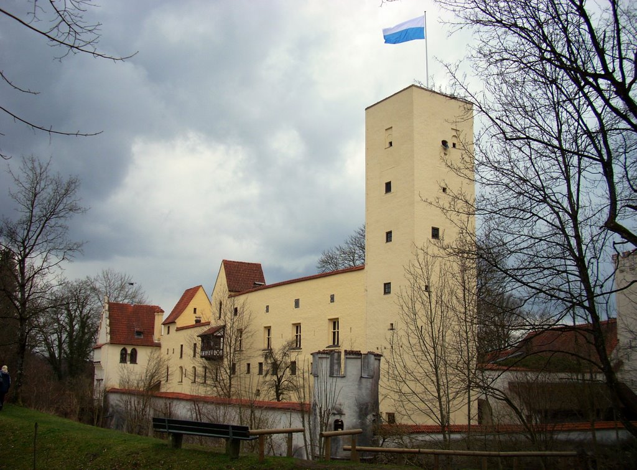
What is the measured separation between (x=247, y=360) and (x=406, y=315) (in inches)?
651

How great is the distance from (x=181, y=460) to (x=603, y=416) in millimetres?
19485

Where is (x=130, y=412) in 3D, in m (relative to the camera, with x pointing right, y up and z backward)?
(-9.34, -8.83, -30.50)

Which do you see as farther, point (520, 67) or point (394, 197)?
point (394, 197)

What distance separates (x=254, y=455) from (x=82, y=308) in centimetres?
5201

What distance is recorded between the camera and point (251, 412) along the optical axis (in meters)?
21.9

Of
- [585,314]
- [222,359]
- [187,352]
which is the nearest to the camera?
[585,314]

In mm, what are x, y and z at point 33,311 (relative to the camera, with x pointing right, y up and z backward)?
(-11455, -3080, -24641)

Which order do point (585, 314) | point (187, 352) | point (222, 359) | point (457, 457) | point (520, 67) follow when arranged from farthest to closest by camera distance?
1. point (187, 352)
2. point (222, 359)
3. point (457, 457)
4. point (585, 314)
5. point (520, 67)

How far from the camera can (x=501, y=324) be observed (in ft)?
42.5

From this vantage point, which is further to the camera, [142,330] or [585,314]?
[142,330]

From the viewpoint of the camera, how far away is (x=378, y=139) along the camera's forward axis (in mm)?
32625

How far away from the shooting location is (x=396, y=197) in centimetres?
3078

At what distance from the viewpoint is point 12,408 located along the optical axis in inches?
883

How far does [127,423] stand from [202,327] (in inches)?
719

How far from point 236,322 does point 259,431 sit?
1199 inches

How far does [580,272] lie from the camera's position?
11781 mm

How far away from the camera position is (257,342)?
39656mm

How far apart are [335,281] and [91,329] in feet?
120

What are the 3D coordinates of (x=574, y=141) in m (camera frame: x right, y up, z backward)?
(4.92, 1.80, -11.76)

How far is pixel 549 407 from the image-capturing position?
2038 centimetres

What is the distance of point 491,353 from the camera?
50.0ft
